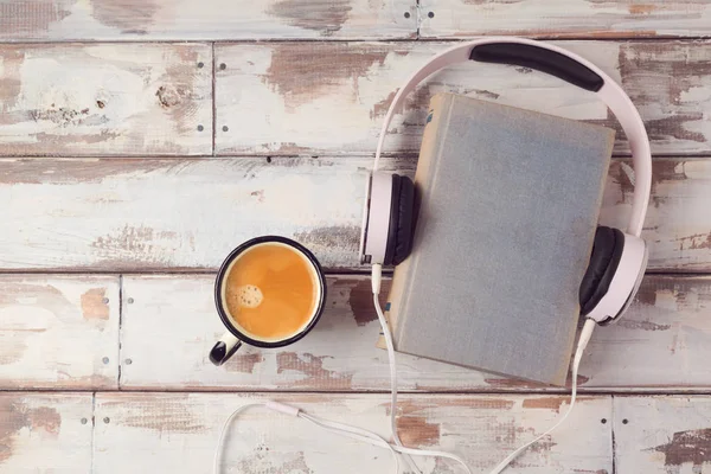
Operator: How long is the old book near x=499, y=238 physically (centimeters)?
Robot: 19.8 centimeters
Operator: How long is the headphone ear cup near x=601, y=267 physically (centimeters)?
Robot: 6.7 centimeters
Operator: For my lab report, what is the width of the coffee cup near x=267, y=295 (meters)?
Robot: 0.083 meters
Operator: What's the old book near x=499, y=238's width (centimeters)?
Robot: 13.3 centimeters
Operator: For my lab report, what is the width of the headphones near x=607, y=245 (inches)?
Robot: 7.8 inches
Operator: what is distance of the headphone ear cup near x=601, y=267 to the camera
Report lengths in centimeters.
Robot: 78.1 centimeters
